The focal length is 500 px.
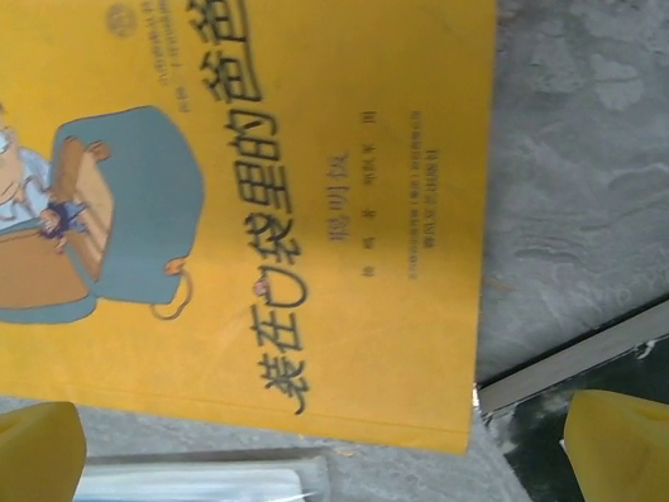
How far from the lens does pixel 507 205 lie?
0.144m

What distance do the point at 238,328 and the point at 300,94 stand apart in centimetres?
7.3

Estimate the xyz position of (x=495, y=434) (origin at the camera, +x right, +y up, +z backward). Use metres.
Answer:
(0.045, -0.051, -0.140)

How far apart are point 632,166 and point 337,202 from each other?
8.1cm

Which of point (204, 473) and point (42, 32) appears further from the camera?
point (204, 473)

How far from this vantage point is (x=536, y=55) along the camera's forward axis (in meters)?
0.134

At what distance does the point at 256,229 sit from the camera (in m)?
0.145

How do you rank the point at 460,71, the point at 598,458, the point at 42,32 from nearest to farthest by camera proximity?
the point at 598,458 → the point at 460,71 → the point at 42,32

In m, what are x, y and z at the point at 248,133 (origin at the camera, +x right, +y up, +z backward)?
(-0.024, 0.033, -0.138)

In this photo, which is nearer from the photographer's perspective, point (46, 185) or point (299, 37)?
point (299, 37)

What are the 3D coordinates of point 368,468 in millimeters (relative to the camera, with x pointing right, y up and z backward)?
(11, -74, -170)

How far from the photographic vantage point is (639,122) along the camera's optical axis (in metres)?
0.133

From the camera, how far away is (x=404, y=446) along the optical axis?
0.150 metres

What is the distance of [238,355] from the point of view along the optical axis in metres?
0.155

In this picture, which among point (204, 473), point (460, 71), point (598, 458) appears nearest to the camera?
point (598, 458)

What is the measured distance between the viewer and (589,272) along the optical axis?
0.143 m

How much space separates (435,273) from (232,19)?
0.089m

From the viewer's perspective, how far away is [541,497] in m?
0.143

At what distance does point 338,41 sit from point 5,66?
10.9cm

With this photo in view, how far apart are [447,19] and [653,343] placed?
0.097 metres

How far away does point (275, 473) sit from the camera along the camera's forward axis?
177mm

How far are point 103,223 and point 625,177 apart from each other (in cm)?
15.6
